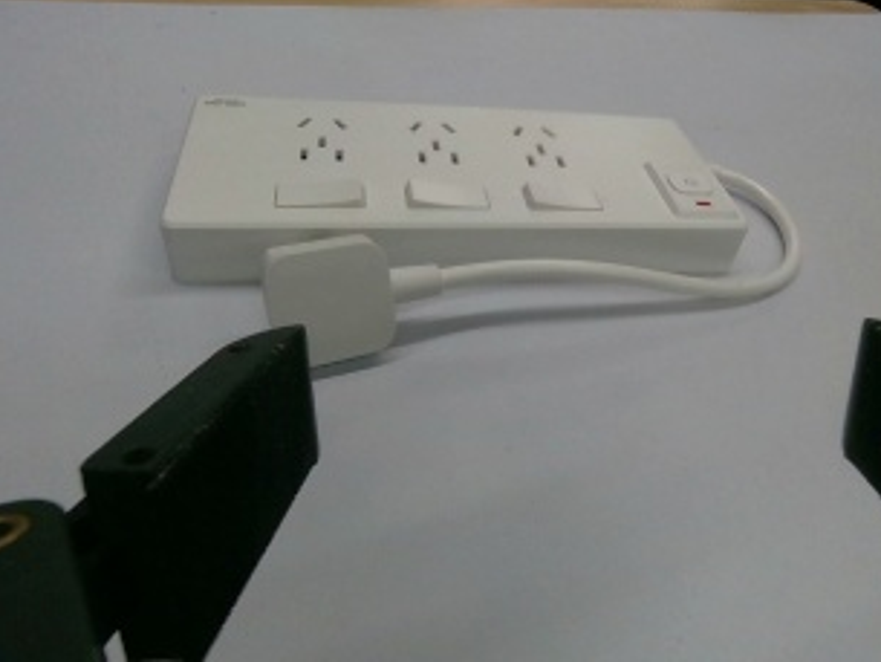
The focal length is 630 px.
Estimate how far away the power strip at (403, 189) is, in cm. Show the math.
Real size ~ 20.9 cm
Edges: (171, 189), (723, 189)
Size in pixels = 723 - 171 = 552 px
Depth = focal length * real size / size in pixels = 630 * 20.9 / 552 = 23.9 cm
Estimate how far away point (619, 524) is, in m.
0.17
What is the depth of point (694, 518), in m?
0.18
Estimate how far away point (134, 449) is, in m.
0.07
